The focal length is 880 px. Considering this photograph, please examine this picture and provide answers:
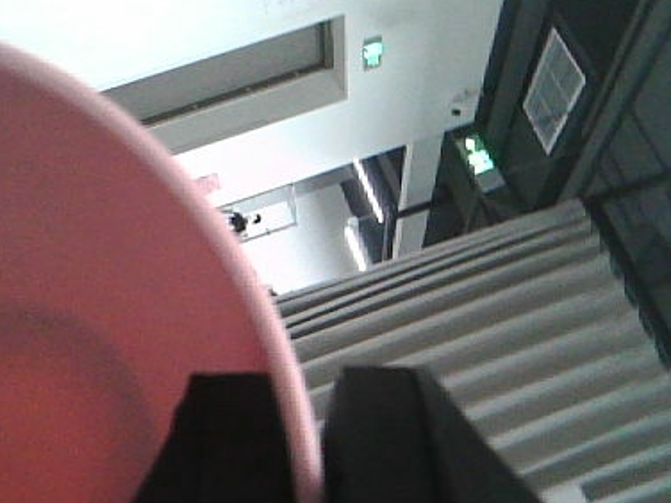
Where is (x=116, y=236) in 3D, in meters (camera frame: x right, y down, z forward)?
(-0.035, -0.002, 0.141)

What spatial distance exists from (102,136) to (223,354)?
0.039 meters

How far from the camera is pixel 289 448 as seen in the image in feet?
0.316

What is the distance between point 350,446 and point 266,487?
1.2 centimetres

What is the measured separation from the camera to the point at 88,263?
148 mm

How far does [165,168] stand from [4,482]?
0.083 metres

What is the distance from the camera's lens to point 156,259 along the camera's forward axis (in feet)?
0.456

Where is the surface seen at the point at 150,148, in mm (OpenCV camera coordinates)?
(-22, -12, 103)

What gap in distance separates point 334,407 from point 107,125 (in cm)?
4.3

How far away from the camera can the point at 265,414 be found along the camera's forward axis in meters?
0.099

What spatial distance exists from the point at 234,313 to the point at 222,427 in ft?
0.116

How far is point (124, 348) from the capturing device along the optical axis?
0.153m

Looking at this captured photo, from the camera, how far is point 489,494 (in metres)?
0.086

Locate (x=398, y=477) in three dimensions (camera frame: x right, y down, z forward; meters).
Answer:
(0.007, 0.024, 0.094)

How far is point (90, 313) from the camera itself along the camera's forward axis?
0.153 m

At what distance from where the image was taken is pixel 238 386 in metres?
0.103

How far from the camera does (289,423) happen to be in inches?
3.82
